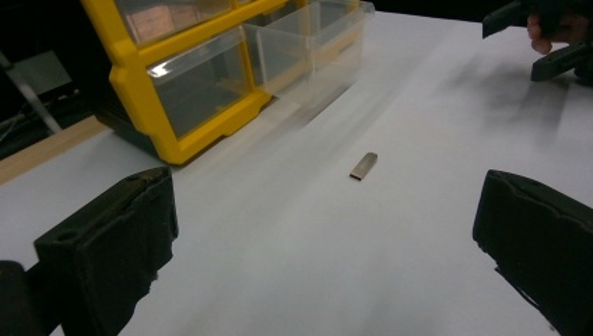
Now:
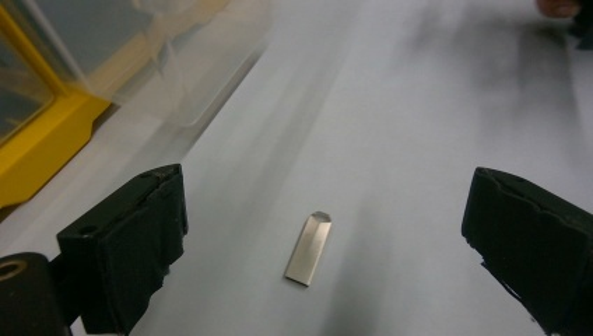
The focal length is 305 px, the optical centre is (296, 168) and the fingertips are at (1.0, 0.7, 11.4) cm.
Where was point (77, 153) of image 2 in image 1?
[250, 120]
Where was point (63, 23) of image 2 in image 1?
[270, 56]
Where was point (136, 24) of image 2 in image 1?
[302, 55]
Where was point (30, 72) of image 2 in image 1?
[243, 80]
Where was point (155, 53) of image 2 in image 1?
[307, 70]
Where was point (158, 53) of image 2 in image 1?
[308, 69]
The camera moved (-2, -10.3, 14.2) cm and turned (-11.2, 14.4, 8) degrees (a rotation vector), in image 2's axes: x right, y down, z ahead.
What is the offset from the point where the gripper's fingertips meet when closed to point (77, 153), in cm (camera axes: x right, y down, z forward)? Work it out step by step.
In image 1: (250, 120)
Lens distortion: small
Corrected for the turn = (250, 120) rotated by (11.2, -14.4, -8) degrees = (150, 63)
Shift in y = 63 - 153 = -90 px
Pixels from centre = 63 - 168 = -105 px
Depth = (focal length × move down - pixels from centre × move ahead) / shift = (305 × (-10.3) - (-105) × 14.2) / (-90) = (-3141.5 - (-1491)) / (-90) = -1650.5 / (-90) = 18.3 cm
Right of the camera ≈ -13.3 cm
Down from the camera ≈ -0.9 cm
From the fingertips = (right, down, depth) - fingertips = (-13.3, -0.9, 18.3) - (1.0, 0.7, 11.4) = (-14.3, -1.6, 6.9) cm
Is that point where the fingertips would close? no
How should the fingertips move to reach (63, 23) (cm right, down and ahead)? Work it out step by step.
In image 1: (270, 56)
Lens distortion: small
Corrected for the turn = (270, 56) rotated by (11.2, -14.4, -8) degrees = (159, -17)
Shift in x = 159 - 63 = 96 px
Pixels from centre = 159 - 296 = -137 px
Depth = (focal length × move right - pixels from centre × move ahead) / shift = (305 × (-2) - (-137) × 14.2) / 96 = (-610 - (-1945.4)) / 96 = 1335.4 / 96 = 13.9 cm
Right of the camera = (x - centre x) × depth / focal length = (63 - 296) × 13.9 / 305 = -10.6 cm
Down from the camera = (y - centre y) × depth / focal length = (23 - 168) × 13.9 / 305 = -6.6 cm
From the fingertips = (right, down, depth) - fingertips = (-10.6, -6.6, 13.9) - (1.0, 0.7, 11.4) = (-11.6, -7.3, 2.5) cm
Is that point where the fingertips would close? no
